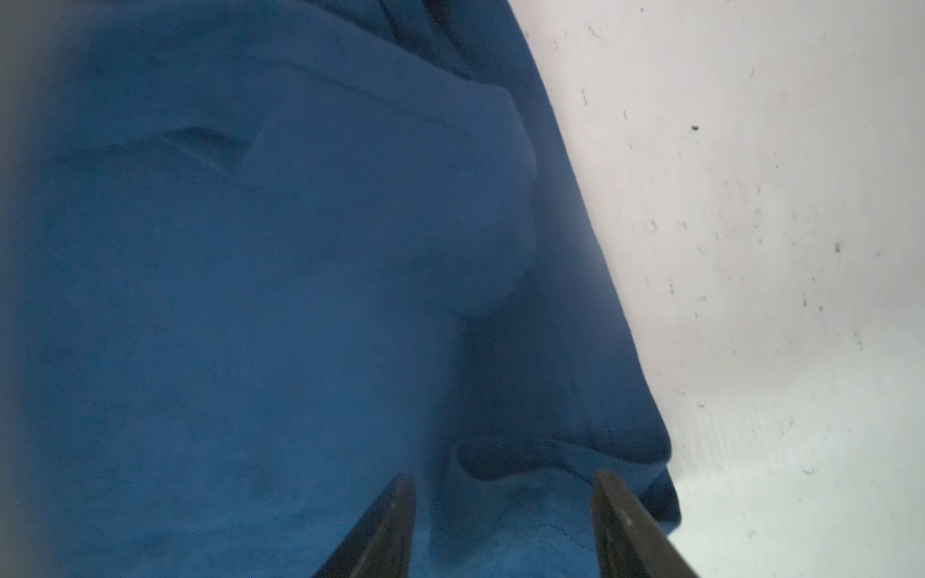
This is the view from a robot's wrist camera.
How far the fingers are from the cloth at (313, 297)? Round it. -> 3 inches.
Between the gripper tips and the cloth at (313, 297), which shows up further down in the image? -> The gripper tips.
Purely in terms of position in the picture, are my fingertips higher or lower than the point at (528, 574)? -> Higher.
